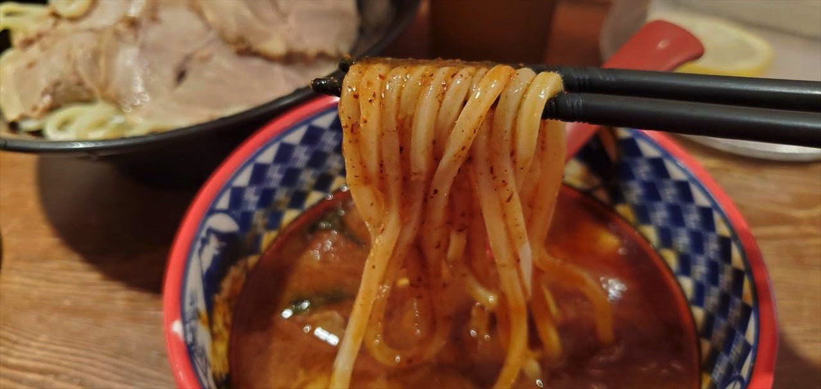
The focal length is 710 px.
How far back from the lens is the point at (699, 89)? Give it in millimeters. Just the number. 176
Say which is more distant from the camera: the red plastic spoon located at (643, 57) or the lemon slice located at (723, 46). lemon slice
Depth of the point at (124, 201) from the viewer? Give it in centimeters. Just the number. 28.9
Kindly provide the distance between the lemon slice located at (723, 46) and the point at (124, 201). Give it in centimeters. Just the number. 26.8
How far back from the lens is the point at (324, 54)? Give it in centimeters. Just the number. 30.6
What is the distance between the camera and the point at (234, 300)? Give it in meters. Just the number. 0.238
